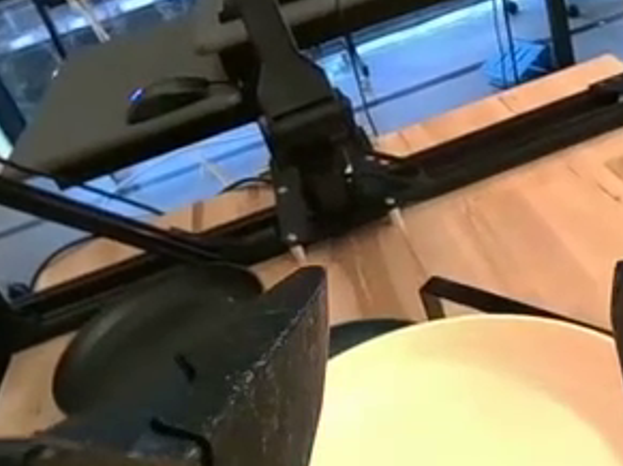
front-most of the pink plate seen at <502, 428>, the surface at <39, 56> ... The pink plate seen at <502, 428>.
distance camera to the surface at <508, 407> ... 27 cm.
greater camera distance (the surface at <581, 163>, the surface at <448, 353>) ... The surface at <581, 163>.
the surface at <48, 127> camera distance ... 114 cm.
